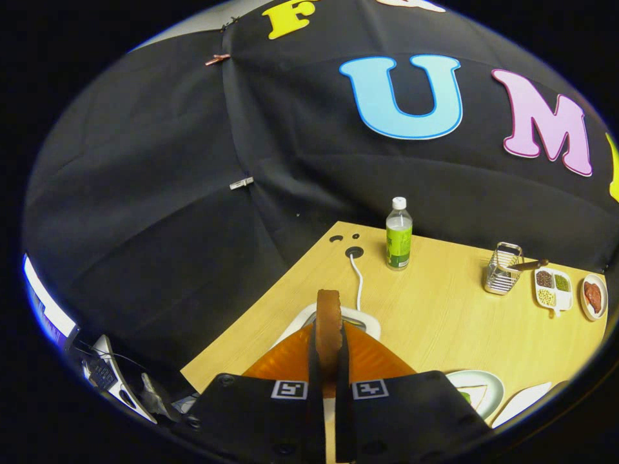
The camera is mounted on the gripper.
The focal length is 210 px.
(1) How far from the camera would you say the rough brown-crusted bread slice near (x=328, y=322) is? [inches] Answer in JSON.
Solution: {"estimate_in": 4.6}
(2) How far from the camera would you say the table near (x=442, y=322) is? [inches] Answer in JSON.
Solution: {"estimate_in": 13.3}
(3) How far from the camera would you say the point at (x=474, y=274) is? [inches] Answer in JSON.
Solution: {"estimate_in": 16.5}
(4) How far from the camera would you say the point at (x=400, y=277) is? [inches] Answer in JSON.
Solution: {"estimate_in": 19.3}
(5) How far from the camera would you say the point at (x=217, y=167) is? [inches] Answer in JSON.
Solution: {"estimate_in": 28.9}
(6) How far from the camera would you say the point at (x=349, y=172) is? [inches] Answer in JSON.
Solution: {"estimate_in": 26.6}
